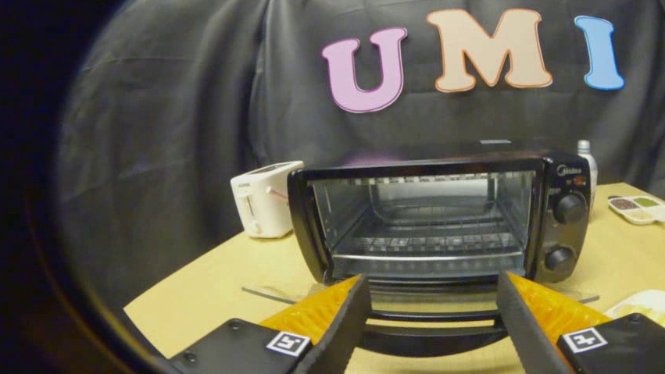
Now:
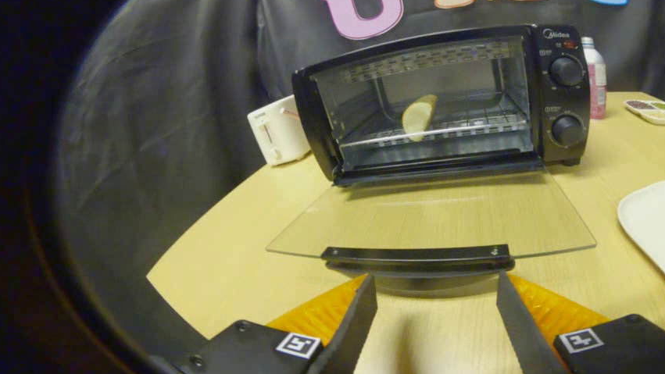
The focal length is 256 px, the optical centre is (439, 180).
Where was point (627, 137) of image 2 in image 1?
[608, 243]
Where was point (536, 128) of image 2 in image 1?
[531, 257]
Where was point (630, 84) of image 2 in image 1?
[614, 175]
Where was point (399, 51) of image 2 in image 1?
[402, 172]
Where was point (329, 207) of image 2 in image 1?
hidden
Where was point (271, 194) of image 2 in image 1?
[247, 265]
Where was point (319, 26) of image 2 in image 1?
[315, 87]
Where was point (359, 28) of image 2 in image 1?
[356, 99]
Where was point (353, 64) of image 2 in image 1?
[352, 177]
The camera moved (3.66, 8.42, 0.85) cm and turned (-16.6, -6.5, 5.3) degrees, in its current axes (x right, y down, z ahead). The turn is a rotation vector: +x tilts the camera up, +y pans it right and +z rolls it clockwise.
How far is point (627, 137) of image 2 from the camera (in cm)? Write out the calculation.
Same point in image 1: (608, 243)
Lens distortion: too large to triangulate
Depth ≈ 37.9 cm
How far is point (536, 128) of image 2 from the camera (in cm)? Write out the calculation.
Same point in image 1: (531, 257)
Lens distortion: too large to triangulate
Depth ≈ 28.9 cm
